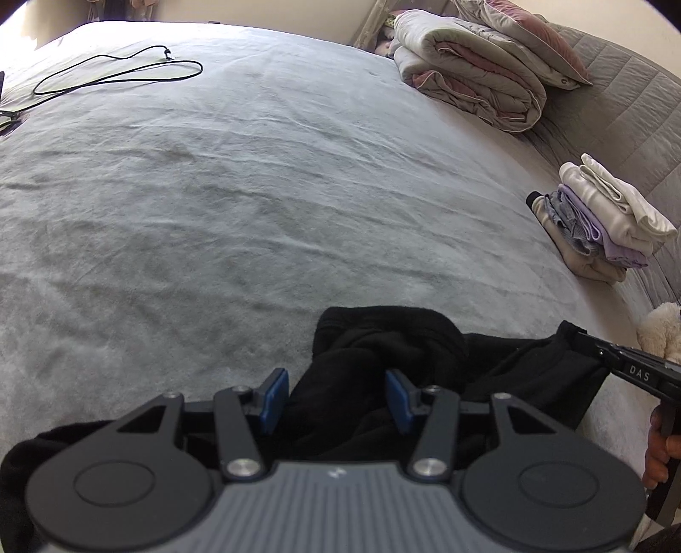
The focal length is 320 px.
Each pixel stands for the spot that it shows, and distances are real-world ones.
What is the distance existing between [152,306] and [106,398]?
2.53 inches

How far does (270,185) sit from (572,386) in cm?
29.1

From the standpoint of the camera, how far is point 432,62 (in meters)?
0.71

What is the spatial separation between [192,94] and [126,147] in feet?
0.60

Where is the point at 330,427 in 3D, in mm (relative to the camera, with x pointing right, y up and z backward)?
(-3, -61, -143)

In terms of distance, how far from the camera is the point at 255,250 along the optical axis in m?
0.22

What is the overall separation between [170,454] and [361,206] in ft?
0.92

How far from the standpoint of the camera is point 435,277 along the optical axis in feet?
0.89

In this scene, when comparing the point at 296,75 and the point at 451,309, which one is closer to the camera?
the point at 451,309

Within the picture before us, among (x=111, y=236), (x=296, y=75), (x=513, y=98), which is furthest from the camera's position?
(x=513, y=98)

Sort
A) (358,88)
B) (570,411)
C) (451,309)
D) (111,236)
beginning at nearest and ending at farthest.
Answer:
(570,411) → (111,236) → (451,309) → (358,88)

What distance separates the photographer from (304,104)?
0.43 m

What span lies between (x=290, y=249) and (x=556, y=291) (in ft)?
1.12

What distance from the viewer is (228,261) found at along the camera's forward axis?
212 mm

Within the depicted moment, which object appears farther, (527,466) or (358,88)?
(358,88)

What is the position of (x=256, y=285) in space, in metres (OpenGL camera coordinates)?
(-0.053, 0.009, -0.207)

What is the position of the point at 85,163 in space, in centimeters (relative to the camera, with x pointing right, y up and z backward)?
(-24.9, 13.5, -22.2)

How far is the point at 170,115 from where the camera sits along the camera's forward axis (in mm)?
312

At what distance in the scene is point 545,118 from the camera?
823mm

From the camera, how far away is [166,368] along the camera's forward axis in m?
0.15

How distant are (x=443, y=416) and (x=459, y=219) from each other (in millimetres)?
324

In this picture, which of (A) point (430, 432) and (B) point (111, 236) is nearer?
(A) point (430, 432)

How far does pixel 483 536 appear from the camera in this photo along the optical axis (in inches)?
1.53
